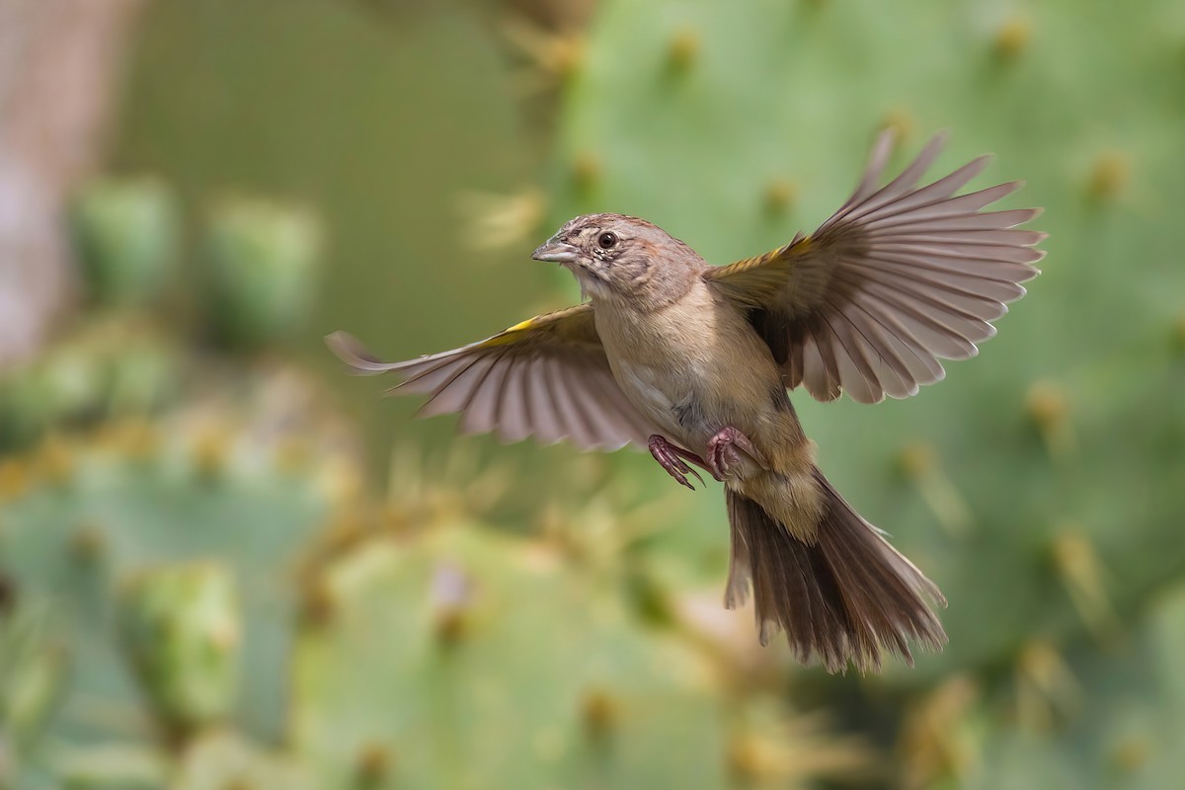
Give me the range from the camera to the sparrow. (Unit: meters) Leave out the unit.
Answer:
0.533
